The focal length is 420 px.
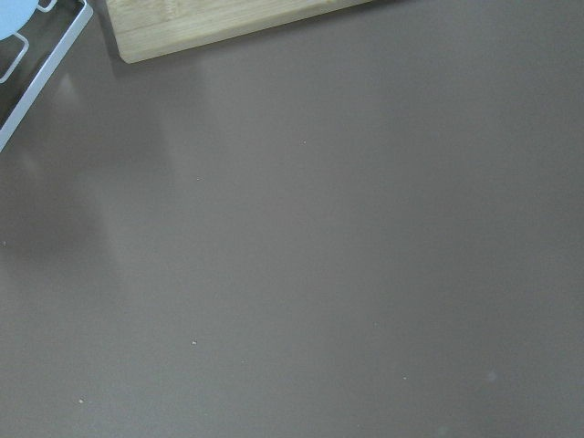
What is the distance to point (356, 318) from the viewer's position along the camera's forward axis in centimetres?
37.7

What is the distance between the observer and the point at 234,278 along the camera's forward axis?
14.74 inches

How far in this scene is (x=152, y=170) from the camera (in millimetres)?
374

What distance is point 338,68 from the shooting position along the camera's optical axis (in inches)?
14.92

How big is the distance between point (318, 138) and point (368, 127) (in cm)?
4.5

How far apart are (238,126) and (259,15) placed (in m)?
0.094

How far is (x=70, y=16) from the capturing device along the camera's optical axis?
1.212ft

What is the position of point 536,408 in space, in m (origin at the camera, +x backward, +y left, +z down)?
(-0.381, -0.220, 0.169)

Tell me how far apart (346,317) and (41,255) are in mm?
273

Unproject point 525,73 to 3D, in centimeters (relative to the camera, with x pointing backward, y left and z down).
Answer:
(-38.3, -21.1, -13.4)

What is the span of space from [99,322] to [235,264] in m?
0.129

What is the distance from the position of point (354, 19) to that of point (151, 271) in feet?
0.942

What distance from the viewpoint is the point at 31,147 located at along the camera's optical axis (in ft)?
1.217

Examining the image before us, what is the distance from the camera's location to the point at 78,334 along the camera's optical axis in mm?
371

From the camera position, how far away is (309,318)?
1.234 ft

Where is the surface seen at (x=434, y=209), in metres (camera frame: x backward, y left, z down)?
(-0.380, -0.127, -0.011)

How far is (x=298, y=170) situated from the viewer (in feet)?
1.237

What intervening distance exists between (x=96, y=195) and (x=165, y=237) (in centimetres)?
7.1
